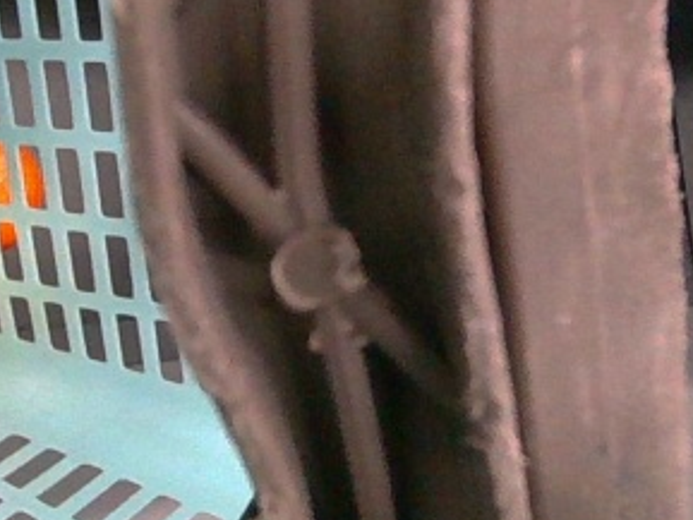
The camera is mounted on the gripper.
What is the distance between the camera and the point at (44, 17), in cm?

27.4 cm.

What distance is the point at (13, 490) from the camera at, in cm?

27.8 cm.

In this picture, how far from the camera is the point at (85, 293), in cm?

30.6 cm.

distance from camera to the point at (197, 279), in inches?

2.9 in.

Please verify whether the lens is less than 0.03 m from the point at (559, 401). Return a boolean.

False

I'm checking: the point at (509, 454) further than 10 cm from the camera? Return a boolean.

False

